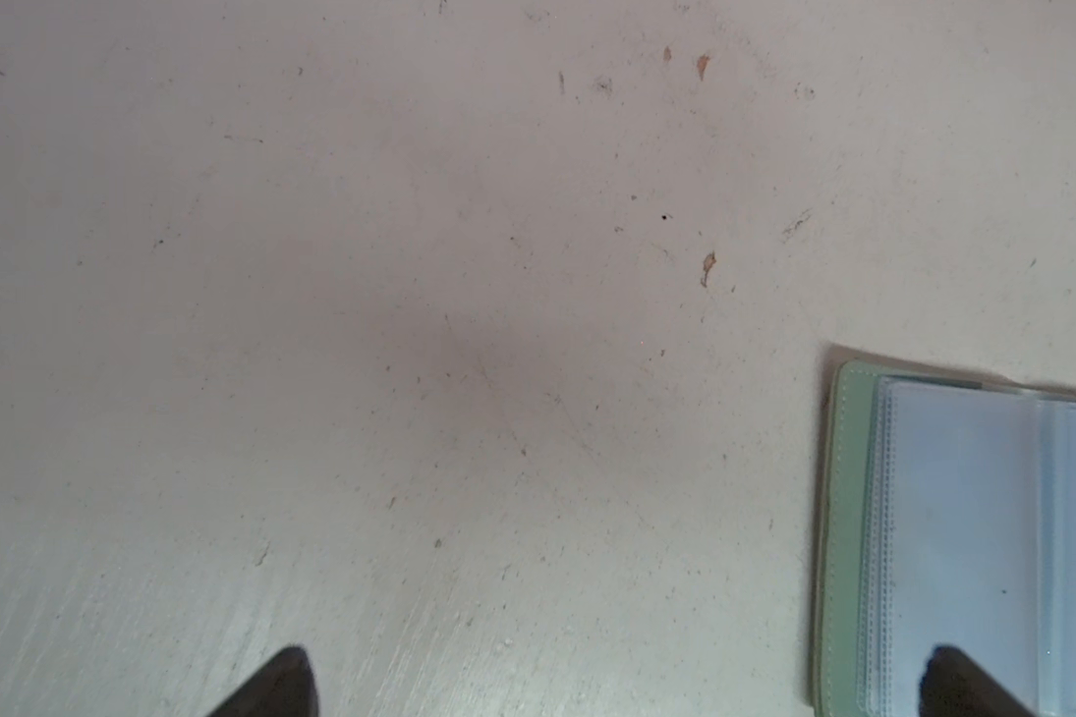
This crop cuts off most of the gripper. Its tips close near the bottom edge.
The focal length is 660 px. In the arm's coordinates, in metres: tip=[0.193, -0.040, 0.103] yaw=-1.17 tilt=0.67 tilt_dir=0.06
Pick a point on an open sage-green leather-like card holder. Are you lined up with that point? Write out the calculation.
Open sage-green leather-like card holder: at (1016, 553)
Where the gripper would land if it went straight down: (521, 563)
Error right in the picture ≈ 0.171 m
Error up in the picture ≈ -0.005 m
Picture right, in the arm's axes = (cos(yaw), sin(yaw)) = (cos(-1.17), sin(-1.17)) = (0.390, -0.921)
Picture up, in the arm's axes = (-sin(yaw), cos(yaw)) = (0.921, 0.390)
Move = error right × picture right + error up × picture up = 0.171 × (0.390, -0.921) + (-0.005) × (0.921, 0.390) = (0.062, -0.159) m
Target = tip + move = (0.193, -0.040) + (0.062, -0.159) = (0.255, -0.199) m
Length of the move = √(0.062² + (-0.159)²) = 0.171 m
Lined up (within 0.02 m)? 0.171 ≥ 0.02, so no
